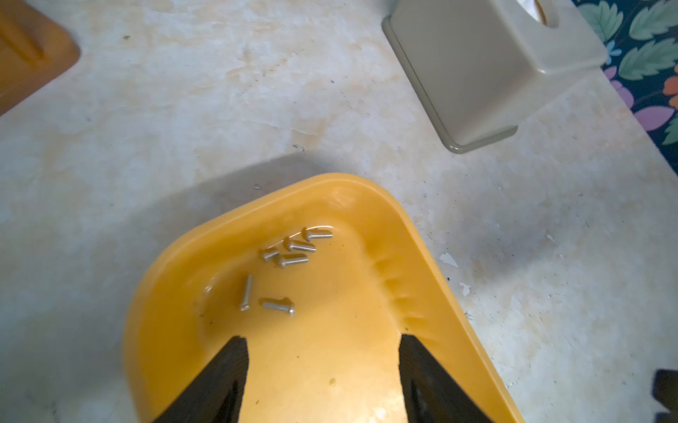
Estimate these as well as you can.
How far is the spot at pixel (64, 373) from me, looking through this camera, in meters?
Its depth is about 0.145 m.
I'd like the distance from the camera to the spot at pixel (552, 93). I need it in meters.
0.236 m, roughly.
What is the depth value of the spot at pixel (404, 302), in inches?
It's about 7.2 in away.
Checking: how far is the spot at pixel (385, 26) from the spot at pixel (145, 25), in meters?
I get 0.266 m.
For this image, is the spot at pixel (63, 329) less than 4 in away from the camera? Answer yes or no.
no
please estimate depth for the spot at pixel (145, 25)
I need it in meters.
The camera is 0.229 m from the spot at pixel (145, 25).
